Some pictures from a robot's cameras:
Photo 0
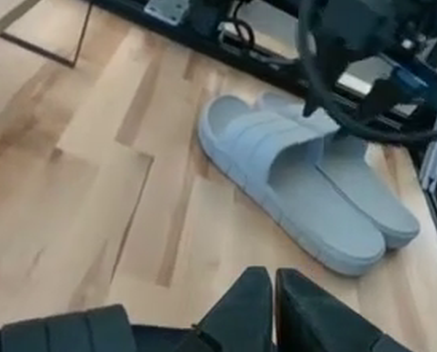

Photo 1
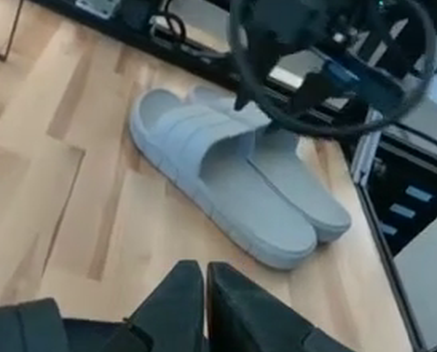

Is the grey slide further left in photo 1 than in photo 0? Yes.
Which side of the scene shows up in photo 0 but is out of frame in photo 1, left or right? Left.
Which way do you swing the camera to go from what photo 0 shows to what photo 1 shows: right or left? Right.
